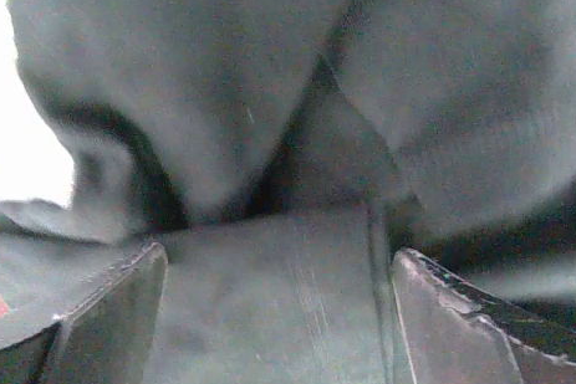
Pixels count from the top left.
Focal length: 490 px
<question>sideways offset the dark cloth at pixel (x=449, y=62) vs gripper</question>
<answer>0.047 m to the right</answer>
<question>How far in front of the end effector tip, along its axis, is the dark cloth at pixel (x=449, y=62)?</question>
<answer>about 0.033 m</answer>
